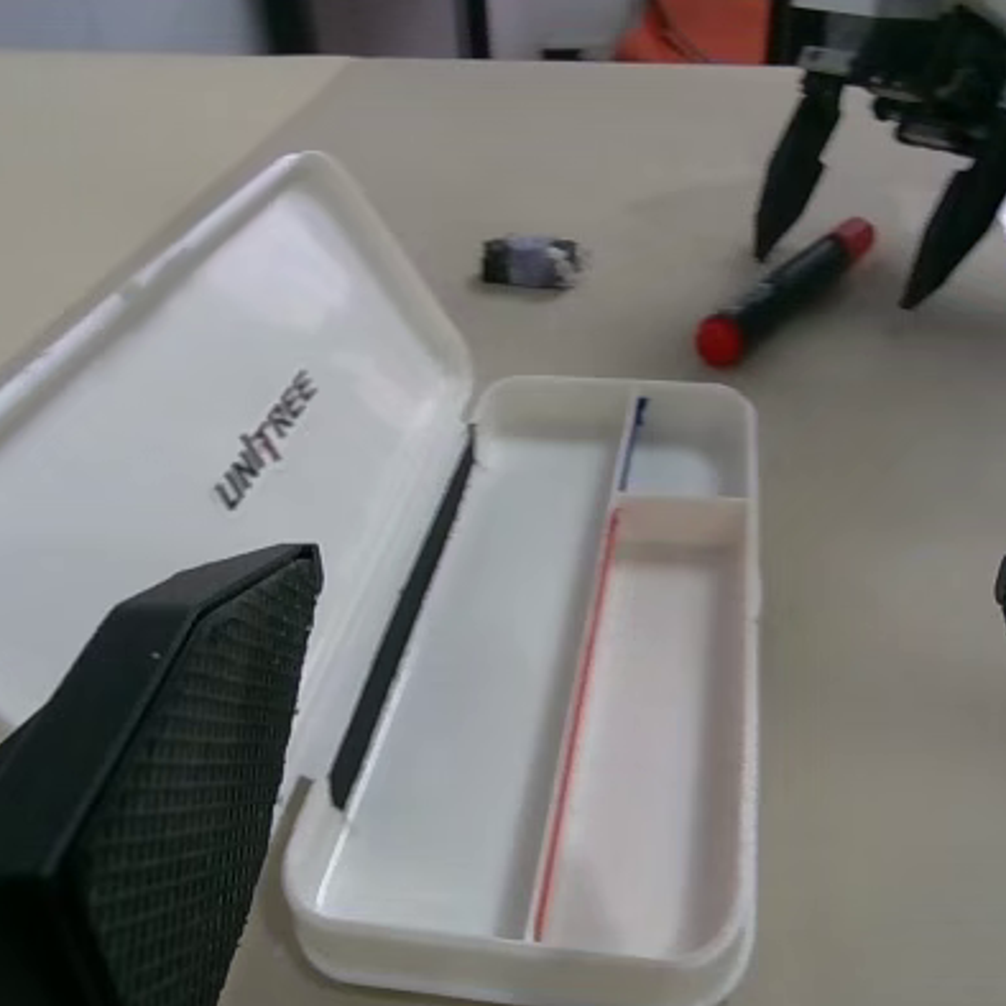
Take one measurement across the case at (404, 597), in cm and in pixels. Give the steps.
Actual size ≈ 15.6 cm
Edge pixels: (43, 355), (753, 832)
Size in the image = sqrt((753 - 43)^2 + (832 - 355)^2) = 855 px
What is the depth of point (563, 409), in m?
0.32
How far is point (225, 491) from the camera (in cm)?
21.4
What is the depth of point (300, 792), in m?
0.20
